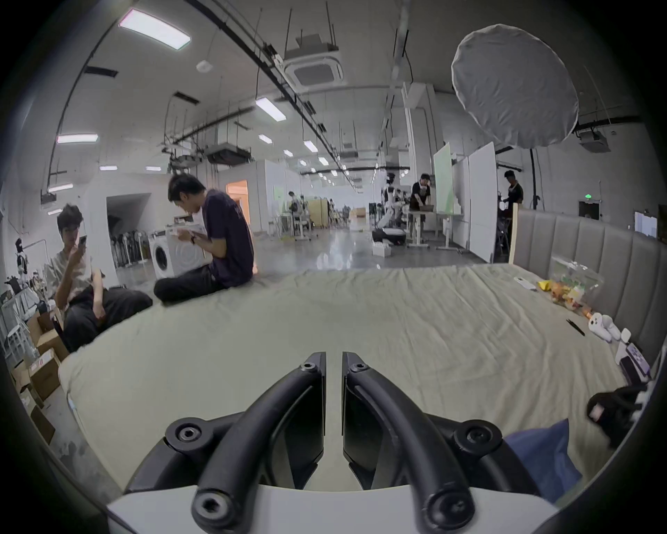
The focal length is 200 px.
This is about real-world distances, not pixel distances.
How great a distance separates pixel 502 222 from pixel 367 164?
5273 mm

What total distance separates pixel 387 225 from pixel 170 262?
151.34 inches

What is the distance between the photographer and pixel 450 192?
10.710 feet

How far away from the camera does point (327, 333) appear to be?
503 millimetres

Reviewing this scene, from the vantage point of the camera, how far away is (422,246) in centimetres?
369.0

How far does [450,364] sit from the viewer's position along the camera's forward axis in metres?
0.34

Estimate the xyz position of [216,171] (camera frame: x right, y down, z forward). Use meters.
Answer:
(-4.434, -3.649, 6.036)

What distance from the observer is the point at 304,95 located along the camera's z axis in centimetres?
468.0

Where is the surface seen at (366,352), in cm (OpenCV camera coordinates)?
(7.4, 19.1, 42.0)

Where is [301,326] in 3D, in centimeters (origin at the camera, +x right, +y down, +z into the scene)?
(-9.2, 16.6, 53.9)

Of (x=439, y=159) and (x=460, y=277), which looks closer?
(x=460, y=277)

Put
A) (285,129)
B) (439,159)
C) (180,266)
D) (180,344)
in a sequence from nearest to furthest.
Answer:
(180,344), (180,266), (439,159), (285,129)

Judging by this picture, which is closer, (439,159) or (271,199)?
(439,159)

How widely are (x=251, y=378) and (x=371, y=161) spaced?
302.96 inches

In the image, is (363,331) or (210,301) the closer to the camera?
(363,331)

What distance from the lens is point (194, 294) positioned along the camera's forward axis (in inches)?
29.93

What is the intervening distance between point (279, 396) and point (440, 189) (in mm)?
4656

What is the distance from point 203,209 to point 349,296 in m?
0.79

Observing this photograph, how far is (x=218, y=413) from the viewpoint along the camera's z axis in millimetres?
249

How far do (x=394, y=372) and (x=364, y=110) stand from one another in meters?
7.63

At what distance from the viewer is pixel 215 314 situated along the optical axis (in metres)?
0.61

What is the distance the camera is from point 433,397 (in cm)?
27.4

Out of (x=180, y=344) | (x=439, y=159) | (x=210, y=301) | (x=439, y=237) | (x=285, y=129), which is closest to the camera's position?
(x=180, y=344)
